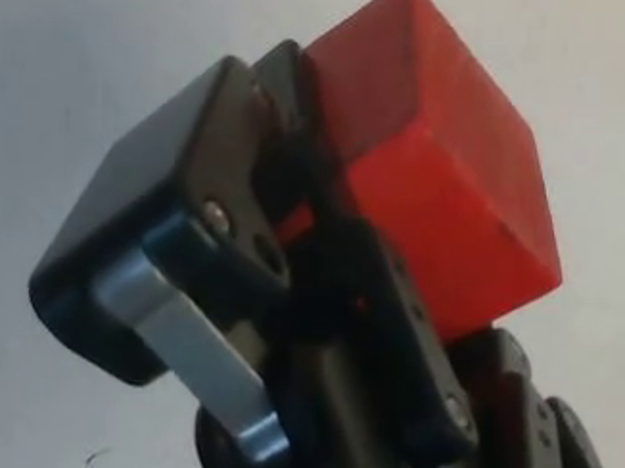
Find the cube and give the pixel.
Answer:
[436, 185]

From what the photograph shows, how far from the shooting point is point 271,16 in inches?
16.01

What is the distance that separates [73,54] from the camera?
40.7cm

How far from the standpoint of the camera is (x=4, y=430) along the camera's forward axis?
0.52m

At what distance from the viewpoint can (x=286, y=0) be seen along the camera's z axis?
15.89 inches

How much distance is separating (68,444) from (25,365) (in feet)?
0.18

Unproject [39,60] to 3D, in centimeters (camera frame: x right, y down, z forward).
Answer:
(-9.5, -6.0, 40.7)

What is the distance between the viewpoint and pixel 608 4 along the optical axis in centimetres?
41.8

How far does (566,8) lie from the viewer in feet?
1.37

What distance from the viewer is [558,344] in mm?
518

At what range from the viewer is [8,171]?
0.43m

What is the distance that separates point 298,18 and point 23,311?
0.17 meters

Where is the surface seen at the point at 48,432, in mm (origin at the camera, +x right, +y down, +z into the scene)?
(-121, 91, 522)

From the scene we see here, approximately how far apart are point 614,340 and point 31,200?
0.844 feet
